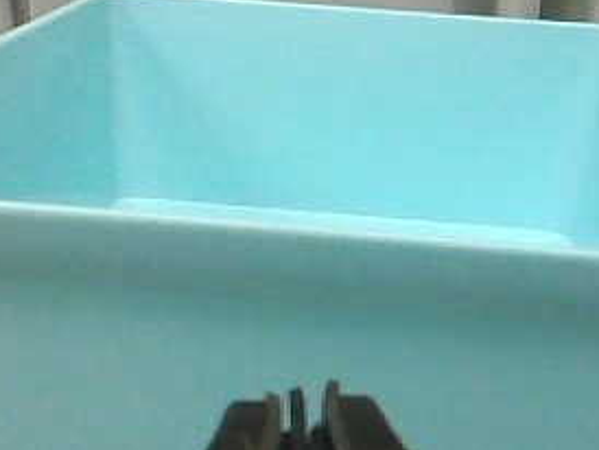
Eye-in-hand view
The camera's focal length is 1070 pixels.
depth from camera for the blue box @ (x=339, y=317)
(1) 304 millimetres (2) 203 millimetres
Answer: (2) 203 millimetres
Between point (x=151, y=186) and point (x=141, y=223), which is nearer the lens?
(1) point (x=151, y=186) (2) point (x=141, y=223)
Answer: (2) point (x=141, y=223)
Which has the larger distance to the camera, point (x=473, y=223) or point (x=300, y=394)?
(1) point (x=300, y=394) (2) point (x=473, y=223)
Answer: (2) point (x=473, y=223)
Point (x=374, y=134) is how far from the camera?
(1) 1443 millimetres (2) 509 millimetres (3) 721 millimetres (4) 1020 millimetres
Answer: (2) 509 millimetres
Estimate the distance that separates point (x=300, y=394) and the blue box @ (x=339, y=317). Roughly is fine.
Answer: 16 millimetres
Depth estimate for point (x=482, y=311), please.
(1) 200 millimetres (2) 334 millimetres
Answer: (1) 200 millimetres
Depth of point (x=359, y=300) from the viewer?
(1) 400 millimetres (2) 202 millimetres (3) 563 millimetres (4) 284 millimetres
Answer: (2) 202 millimetres
